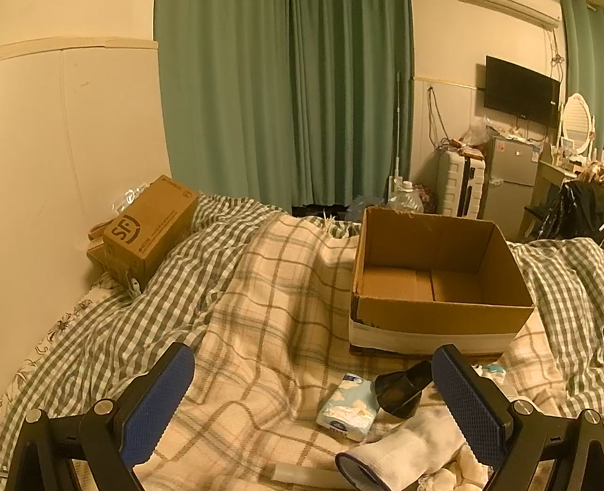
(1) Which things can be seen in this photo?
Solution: There are cardboard boxes, checked bedding, a plaid blanket, green curtains, a suitcase, a small fridge, a TV, a mirror, a soft packet and some white cloth items.
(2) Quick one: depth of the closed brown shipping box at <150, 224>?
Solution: 49.2 cm.
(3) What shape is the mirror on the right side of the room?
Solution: oval
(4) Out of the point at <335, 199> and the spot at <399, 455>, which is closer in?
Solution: The closer one is the spot at <399, 455>.
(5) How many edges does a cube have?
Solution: A cube has 12 edges.
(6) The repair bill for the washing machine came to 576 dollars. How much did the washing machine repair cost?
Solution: The washing machine repair cost 576 dollars.
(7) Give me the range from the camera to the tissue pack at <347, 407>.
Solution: The tissue pack at <347, 407> sits about 26.2 cm away.
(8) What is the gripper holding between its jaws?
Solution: nothing
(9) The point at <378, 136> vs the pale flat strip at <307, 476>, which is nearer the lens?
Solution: The pale flat strip at <307, 476> is nearer.
